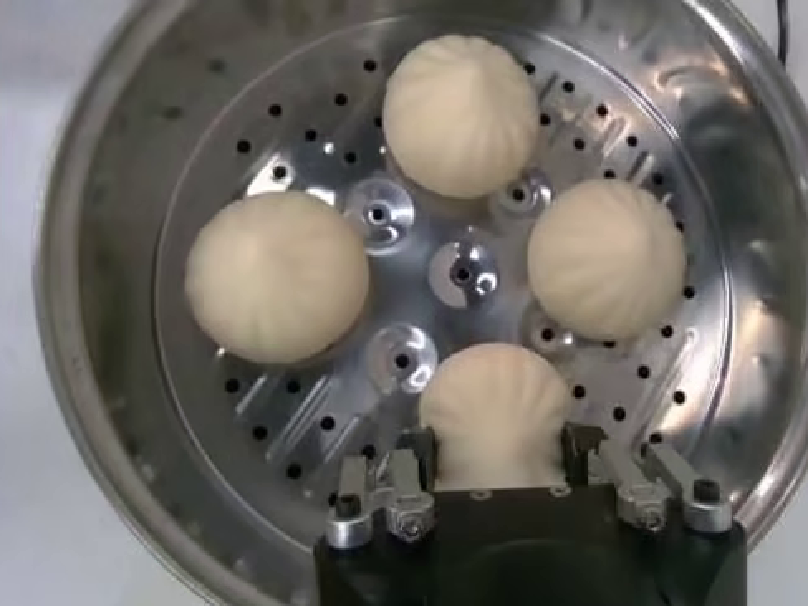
[request] Width of the steamed bun at (275,267) please. Give it in millimeters.
[reply] I'd estimate 74 mm.
[request] Jaw opening for the cream-white baozi at (606,249) in millimeters?
[reply] I'd put it at 71 mm.
